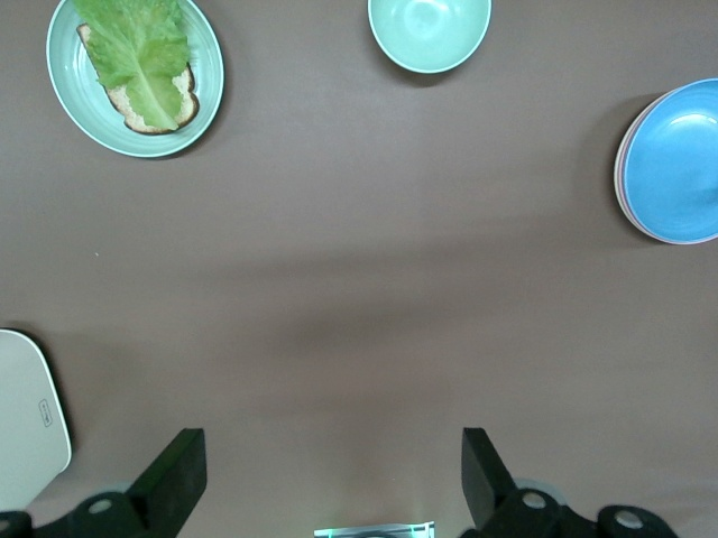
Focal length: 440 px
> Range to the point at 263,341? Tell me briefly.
Seen from the camera, the point at 263,341 lies at a depth of 61.4 centimeters.
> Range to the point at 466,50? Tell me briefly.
Seen from the camera, the point at 466,50 lies at a depth of 49.5 centimeters.
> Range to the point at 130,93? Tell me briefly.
Seen from the camera, the point at 130,93 lies at a depth of 50.3 centimeters.
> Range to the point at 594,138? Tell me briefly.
Seen from the camera, the point at 594,138 lies at a depth of 56.0 centimeters.
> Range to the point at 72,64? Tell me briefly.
Seen from the camera, the point at 72,64 lies at a depth of 51.2 centimeters.
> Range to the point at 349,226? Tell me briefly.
Seen from the camera, the point at 349,226 lies at a depth of 57.8 centimeters.
